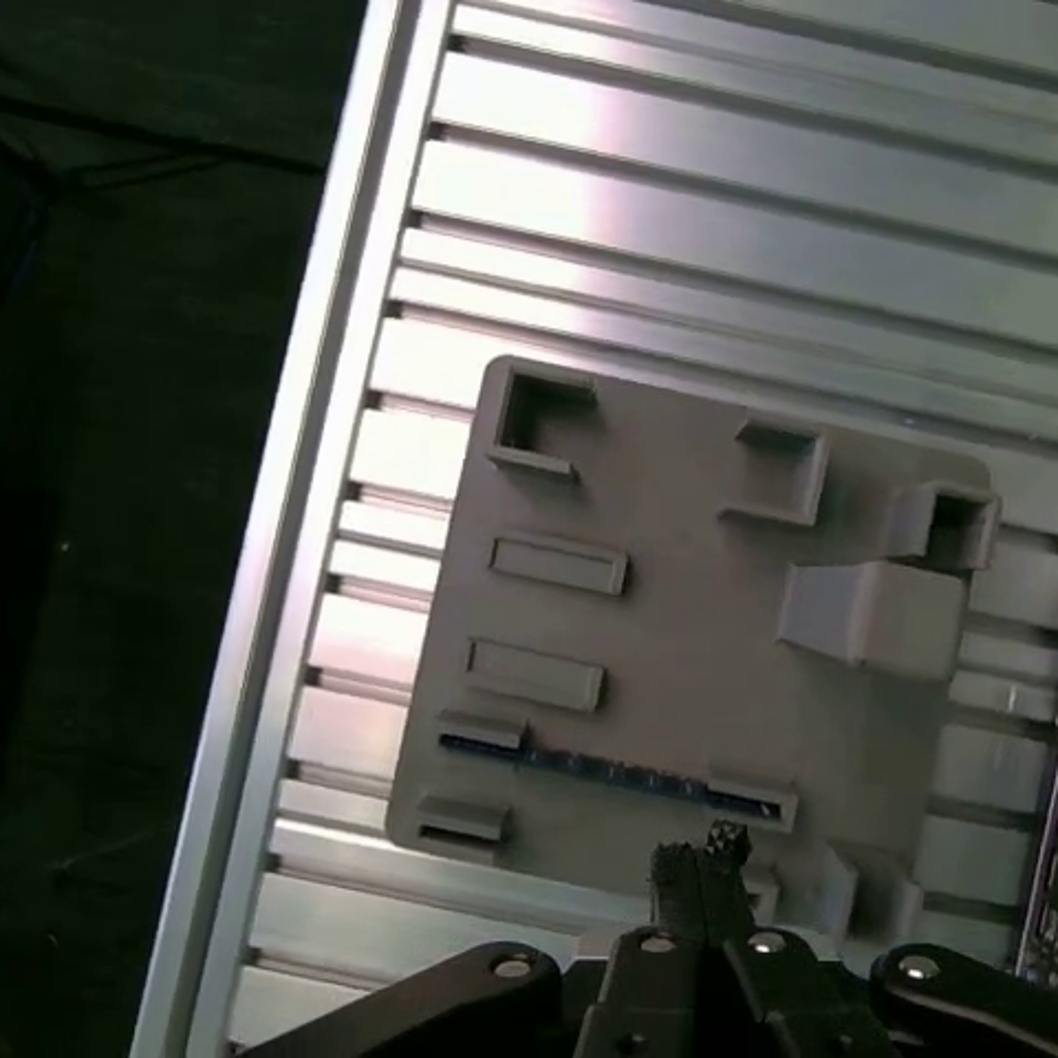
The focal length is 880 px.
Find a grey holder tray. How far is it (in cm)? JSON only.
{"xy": [697, 616], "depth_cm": 36.2}
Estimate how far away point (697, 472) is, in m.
0.364
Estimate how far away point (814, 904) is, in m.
0.356
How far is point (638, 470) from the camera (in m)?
0.364
